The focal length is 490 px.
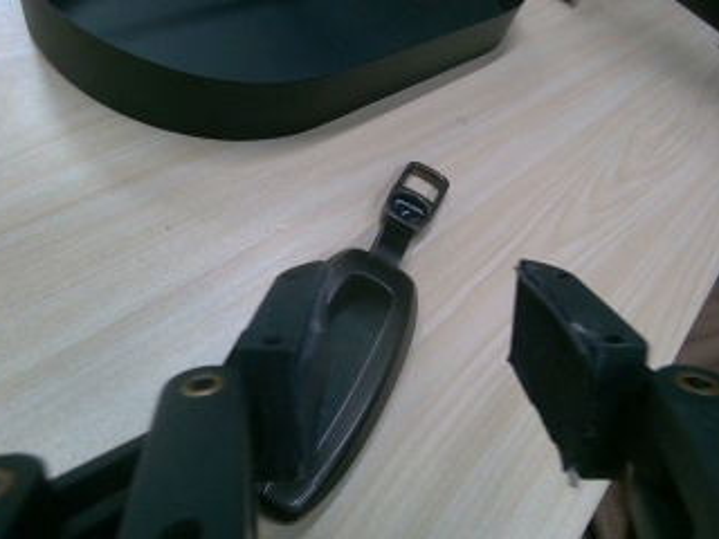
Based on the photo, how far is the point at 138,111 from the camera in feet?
0.619

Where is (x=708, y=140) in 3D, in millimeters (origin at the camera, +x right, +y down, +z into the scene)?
(245, -91, 331)

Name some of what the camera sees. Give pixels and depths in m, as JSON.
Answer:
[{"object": "black key fob", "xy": [342, 371], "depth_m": 0.148}, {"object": "table", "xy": [68, 281], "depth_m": 0.152}]

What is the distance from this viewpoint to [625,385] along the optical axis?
7.1cm

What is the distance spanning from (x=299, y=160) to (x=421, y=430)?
119 mm

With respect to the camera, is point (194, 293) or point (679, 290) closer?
point (194, 293)

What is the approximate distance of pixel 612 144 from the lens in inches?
11.35

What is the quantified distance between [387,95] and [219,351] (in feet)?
0.511

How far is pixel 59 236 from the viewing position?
159mm

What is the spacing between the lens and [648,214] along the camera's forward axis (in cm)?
26.1

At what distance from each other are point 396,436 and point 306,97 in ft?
0.442

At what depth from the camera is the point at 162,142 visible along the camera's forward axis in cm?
19.1

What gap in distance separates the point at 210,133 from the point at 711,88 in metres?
0.402

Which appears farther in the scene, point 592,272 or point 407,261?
point 592,272

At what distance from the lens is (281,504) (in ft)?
0.384

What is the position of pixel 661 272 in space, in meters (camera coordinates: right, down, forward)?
(0.151, 0.002, 0.238)

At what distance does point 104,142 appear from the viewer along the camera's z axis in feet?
0.601

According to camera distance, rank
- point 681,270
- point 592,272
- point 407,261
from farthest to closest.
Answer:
point 681,270 → point 592,272 → point 407,261
